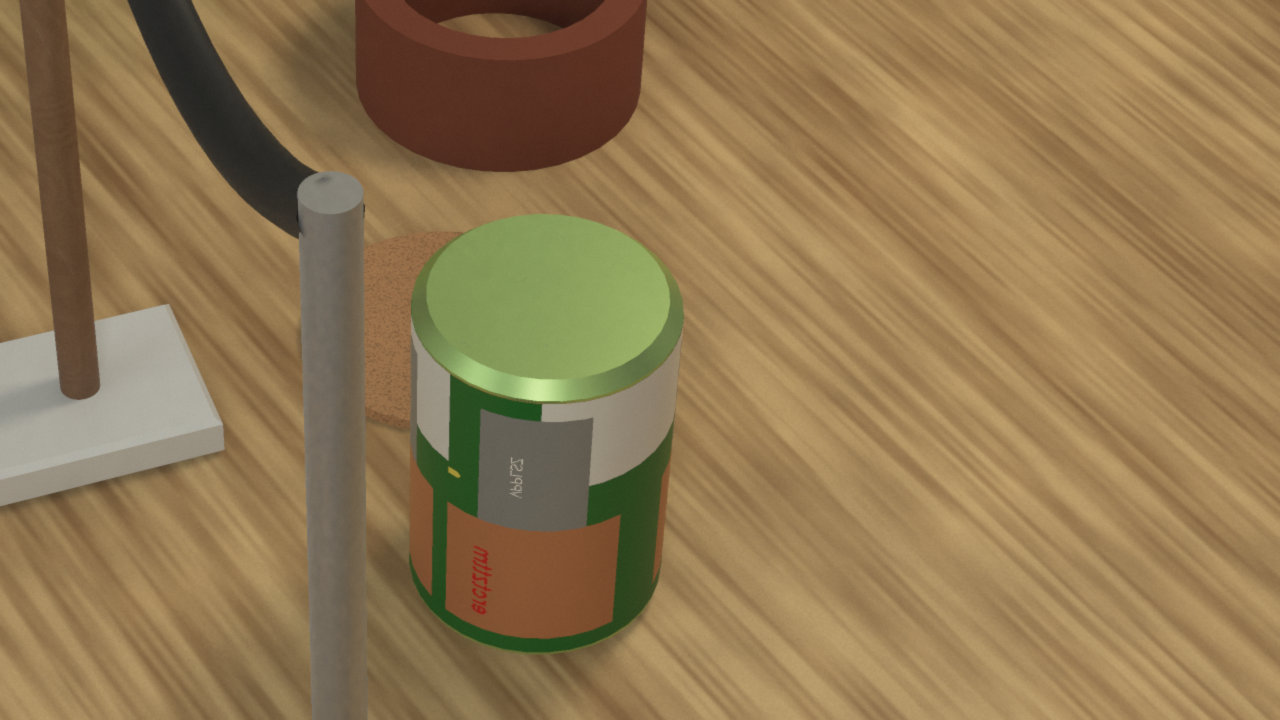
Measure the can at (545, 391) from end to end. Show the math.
True span ≈ 12.6 cm
Edge pixels: (543, 653), (548, 214)
Span in the image = √((548 - 543)² + (653 - 214)²) = 439 px
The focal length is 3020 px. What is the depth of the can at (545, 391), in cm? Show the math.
Depth = focal length × true span / span in the image = 3020 × 12.6 / 439 = 86.7 cm
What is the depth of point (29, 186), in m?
1.001
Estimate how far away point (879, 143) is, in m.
1.042
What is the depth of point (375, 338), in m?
0.952
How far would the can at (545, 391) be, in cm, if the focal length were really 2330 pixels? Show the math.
Depth = focal length × true span / span in the image = 2330 × 12.6 / 439 = 66.9 cm
